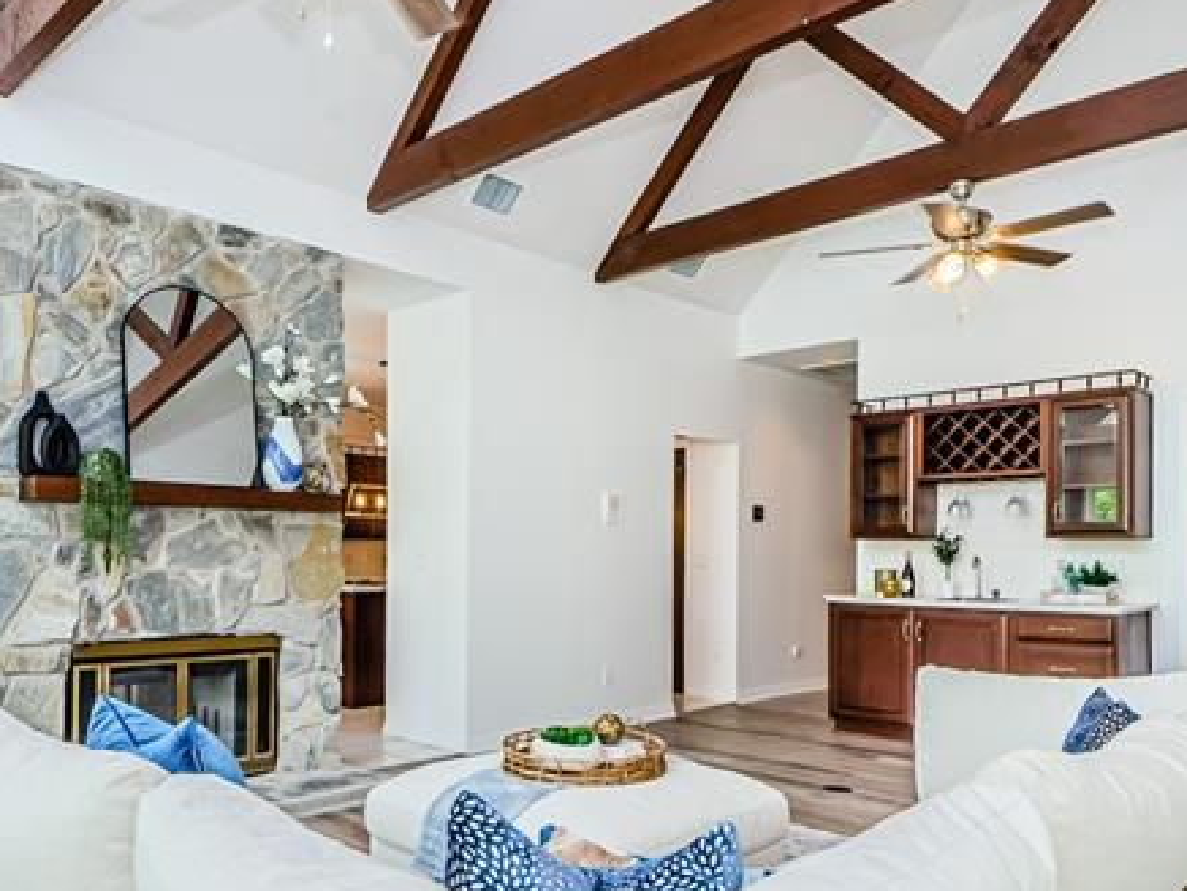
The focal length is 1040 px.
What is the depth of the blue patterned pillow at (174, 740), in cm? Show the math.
Endpoints: (83, 730), (243, 771)
Actual size ≈ 30.9 cm
Apparent size = √((243 - 83)² + (771 - 730)²) = 165 px
Depth = focal length · actual size / apparent size = 1040 · 30.9 / 165 = 194.8 cm
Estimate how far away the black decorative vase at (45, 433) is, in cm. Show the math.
Endpoints: (46, 390), (46, 477)
Actual size ≈ 36.2 cm
Apparent size = 477 - 390 = 87 px
Depth = focal length · actual size / apparent size = 1040 · 36.2 / 87 = 432.7 cm
